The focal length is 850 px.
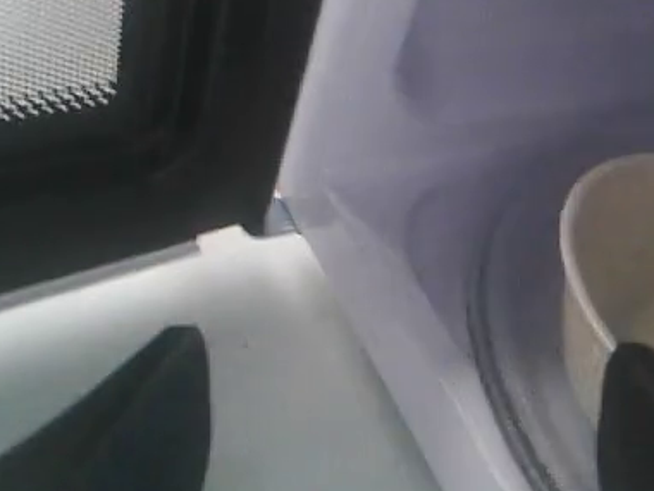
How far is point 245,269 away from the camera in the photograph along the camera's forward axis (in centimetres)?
38.1

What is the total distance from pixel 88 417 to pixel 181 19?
0.222m

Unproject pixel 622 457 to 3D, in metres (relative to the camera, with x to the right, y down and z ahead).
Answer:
(0.038, 0.027, 0.108)

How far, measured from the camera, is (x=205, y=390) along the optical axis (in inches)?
4.66

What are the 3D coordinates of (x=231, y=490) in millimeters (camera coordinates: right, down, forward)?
(-32, 83, 305)

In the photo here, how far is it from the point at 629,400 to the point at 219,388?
0.244 m

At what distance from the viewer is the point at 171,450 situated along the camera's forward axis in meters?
0.105

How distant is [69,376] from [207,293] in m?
0.064

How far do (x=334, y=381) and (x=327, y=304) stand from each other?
0.041 m

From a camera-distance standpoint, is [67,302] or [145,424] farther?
[67,302]

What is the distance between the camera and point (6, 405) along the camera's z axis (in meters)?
0.315

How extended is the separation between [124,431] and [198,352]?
0.074 ft

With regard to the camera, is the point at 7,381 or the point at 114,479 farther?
the point at 7,381

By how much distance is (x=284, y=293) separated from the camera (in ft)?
1.227

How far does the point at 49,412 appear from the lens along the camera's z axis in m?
0.315

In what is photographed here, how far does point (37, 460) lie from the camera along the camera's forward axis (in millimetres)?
85

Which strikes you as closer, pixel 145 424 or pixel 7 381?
pixel 145 424

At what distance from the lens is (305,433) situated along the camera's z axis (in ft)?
1.072

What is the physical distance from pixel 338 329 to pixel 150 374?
26.5cm

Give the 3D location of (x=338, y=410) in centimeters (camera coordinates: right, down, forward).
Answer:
(0.5, 6.4, 33.6)

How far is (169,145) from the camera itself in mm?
326
